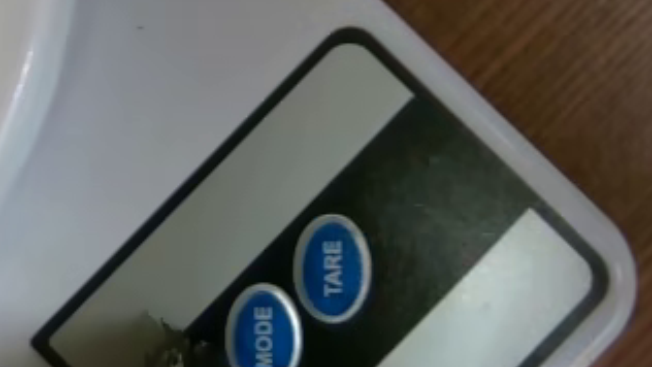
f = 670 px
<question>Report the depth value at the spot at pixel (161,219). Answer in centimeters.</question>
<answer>Somewhere near 9.8 cm.</answer>
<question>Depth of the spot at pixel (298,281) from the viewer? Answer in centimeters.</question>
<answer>Approximately 10.2 cm.</answer>
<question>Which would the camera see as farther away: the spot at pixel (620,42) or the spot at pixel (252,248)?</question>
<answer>The spot at pixel (620,42), by depth.</answer>
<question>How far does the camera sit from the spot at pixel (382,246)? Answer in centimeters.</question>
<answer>10.4 cm from the camera.</answer>
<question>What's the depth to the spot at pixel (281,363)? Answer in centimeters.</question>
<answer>10.2 cm.</answer>
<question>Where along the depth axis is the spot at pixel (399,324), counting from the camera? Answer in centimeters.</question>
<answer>Maybe 10.4 cm.</answer>
